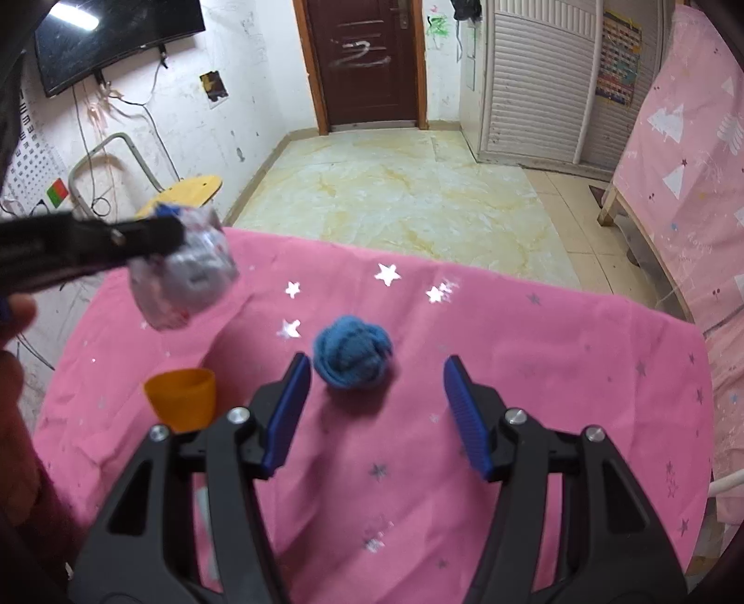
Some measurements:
the blue knitted ball grasp width (cm): 3.5
